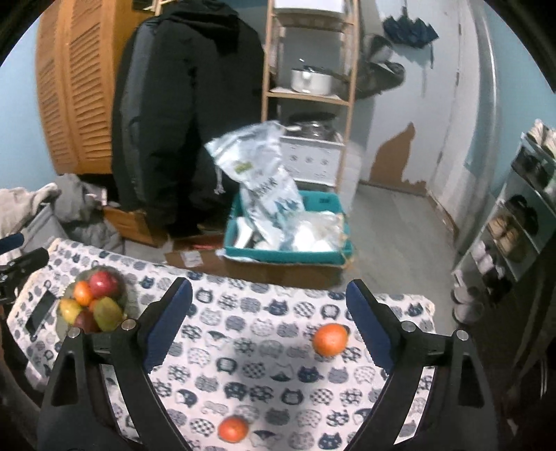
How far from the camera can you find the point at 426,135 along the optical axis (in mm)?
1190

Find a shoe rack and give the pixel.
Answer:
[514,236]

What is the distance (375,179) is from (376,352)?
171.6 centimetres

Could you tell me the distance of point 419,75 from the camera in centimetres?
92.0

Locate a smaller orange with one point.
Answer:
(233, 428)

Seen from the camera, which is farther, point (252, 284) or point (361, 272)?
point (361, 272)

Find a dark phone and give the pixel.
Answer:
[40, 310]

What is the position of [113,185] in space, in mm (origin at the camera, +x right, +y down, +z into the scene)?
(-858, -215, 948)

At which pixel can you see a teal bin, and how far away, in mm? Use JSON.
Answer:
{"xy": [288, 255], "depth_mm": 547}

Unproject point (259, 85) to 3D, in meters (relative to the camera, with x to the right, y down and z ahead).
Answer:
(-0.036, -0.506, 0.661)

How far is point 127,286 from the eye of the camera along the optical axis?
420 mm

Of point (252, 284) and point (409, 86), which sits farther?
point (409, 86)

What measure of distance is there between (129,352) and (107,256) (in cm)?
56.9

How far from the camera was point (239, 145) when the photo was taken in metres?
0.526

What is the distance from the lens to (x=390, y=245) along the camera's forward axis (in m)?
1.072

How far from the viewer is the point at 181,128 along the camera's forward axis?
20.34 inches

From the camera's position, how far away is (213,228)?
0.953 meters

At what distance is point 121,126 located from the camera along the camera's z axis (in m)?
0.512

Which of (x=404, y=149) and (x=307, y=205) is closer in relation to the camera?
(x=307, y=205)

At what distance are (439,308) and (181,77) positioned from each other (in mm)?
1373

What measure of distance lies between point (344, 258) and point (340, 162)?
1.115 feet
